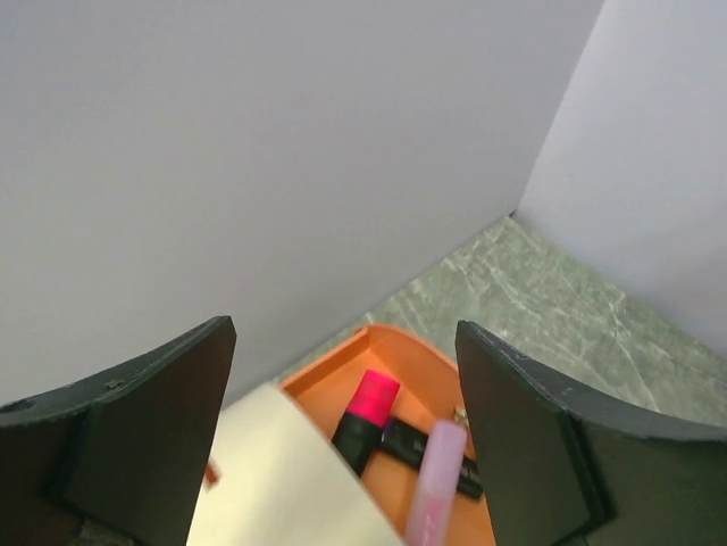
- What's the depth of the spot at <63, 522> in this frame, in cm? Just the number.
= 6.9
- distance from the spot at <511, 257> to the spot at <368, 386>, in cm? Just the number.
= 46.1
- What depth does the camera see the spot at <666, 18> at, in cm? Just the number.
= 49.8
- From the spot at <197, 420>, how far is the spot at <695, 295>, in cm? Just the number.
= 71.7
